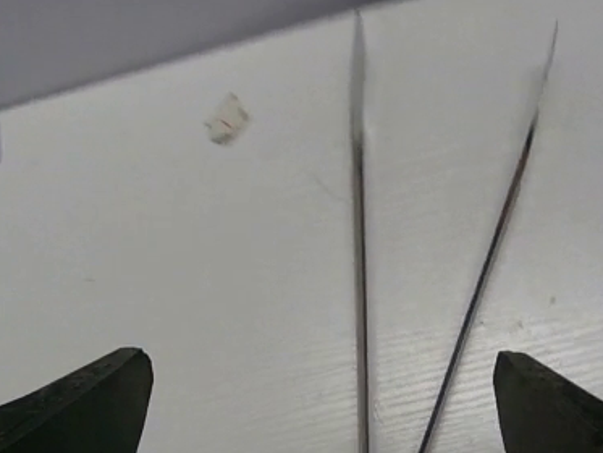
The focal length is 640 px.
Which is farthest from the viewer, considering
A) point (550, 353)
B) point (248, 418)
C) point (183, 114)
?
point (183, 114)

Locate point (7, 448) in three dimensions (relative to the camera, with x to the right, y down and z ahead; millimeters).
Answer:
(-42, 32, 89)

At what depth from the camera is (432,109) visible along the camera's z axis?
363mm

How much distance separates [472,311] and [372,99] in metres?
0.136

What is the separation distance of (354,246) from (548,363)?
11.7 centimetres

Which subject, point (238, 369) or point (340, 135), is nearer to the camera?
point (238, 369)

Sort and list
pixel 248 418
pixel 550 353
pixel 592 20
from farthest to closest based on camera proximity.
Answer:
pixel 592 20
pixel 248 418
pixel 550 353

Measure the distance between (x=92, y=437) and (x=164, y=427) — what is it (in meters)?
0.232

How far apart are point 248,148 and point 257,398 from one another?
0.146 m

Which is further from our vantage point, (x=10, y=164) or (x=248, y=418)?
(x=10, y=164)

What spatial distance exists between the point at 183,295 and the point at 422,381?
0.142m

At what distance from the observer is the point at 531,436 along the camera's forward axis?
0.115 m

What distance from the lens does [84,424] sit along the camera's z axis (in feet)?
0.377

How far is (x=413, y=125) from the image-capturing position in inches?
14.26

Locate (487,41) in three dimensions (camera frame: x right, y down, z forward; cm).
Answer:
(10.7, -10.5, 36.9)

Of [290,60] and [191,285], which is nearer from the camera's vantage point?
[191,285]

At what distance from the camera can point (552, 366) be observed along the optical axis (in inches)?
11.86

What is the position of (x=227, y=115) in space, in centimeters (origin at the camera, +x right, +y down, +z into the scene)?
(-4.4, -6.6, 39.3)

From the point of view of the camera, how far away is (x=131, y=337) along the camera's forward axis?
1.181 feet

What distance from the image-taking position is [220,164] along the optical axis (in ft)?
1.257

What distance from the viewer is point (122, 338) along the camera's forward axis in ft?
1.184

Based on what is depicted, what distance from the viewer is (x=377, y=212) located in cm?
35.0

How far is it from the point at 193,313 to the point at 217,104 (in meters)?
0.129
